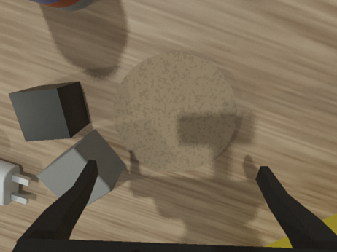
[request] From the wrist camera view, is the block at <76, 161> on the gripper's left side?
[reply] yes
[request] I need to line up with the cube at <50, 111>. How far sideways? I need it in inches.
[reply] left 3.2 inches
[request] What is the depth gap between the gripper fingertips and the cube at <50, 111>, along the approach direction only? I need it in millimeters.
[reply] around 36 millimeters
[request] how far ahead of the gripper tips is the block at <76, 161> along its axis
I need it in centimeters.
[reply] around 2.2 centimeters
